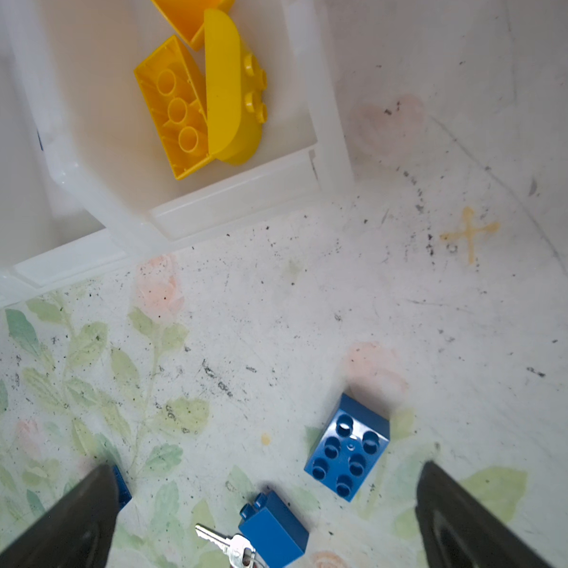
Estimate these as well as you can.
Along the image's vertical axis, the studded blue lego at x=356, y=437 is displaced from the small yellow sloped lego at x=238, y=112 in this direction: down.
For the studded blue lego at x=356, y=437 to get to the small yellow sloped lego at x=238, y=112, it must be dragged across the image to the left.
